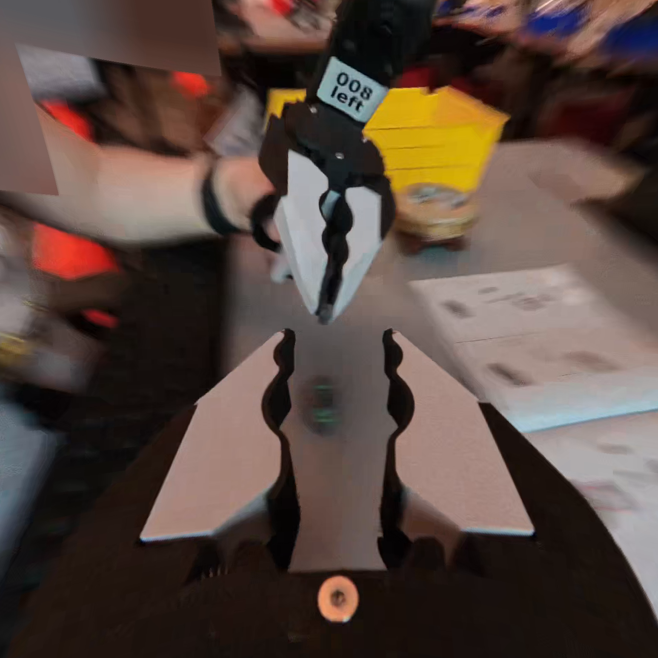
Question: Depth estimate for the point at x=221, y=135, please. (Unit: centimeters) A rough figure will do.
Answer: about 140 centimetres

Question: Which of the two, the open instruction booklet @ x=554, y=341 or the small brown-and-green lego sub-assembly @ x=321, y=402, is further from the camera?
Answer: the open instruction booklet

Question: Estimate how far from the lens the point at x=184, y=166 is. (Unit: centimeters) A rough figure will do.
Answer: about 34 centimetres

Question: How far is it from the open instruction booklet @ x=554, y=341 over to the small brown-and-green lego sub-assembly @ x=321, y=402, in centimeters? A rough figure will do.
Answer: about 22 centimetres

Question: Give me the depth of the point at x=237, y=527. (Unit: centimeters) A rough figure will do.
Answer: about 6 centimetres

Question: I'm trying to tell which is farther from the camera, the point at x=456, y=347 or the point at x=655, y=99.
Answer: the point at x=655, y=99

